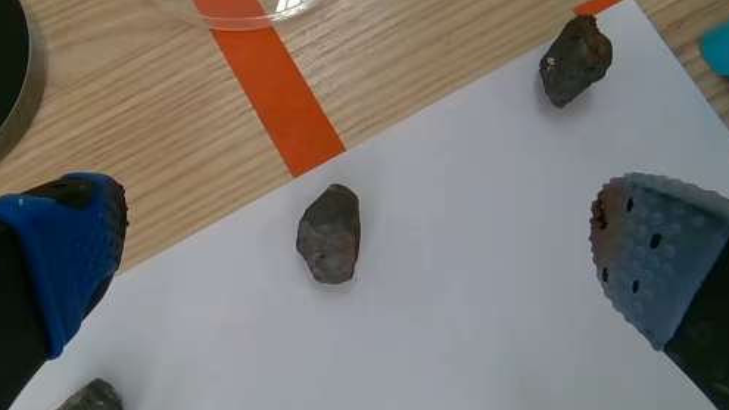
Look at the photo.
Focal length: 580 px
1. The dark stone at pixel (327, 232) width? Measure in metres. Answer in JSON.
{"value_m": 0.018}
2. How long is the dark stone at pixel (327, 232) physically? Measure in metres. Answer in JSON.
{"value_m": 0.029}
